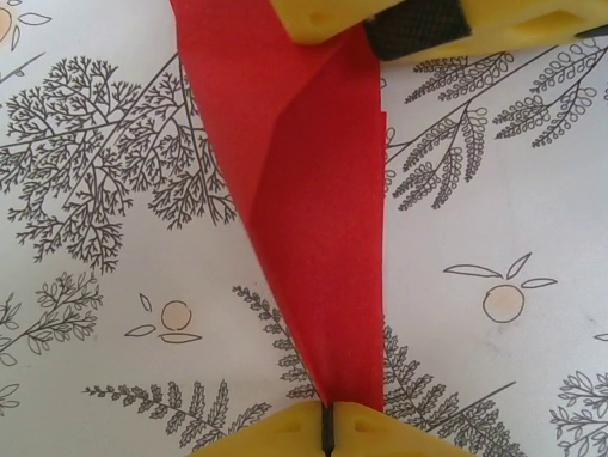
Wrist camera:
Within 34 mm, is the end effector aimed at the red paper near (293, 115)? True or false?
false
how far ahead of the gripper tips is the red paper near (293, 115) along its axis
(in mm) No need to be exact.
39 mm forward.
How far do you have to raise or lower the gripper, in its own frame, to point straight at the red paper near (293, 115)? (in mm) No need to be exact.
54 mm up.
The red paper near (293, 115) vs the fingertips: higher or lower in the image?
Higher.
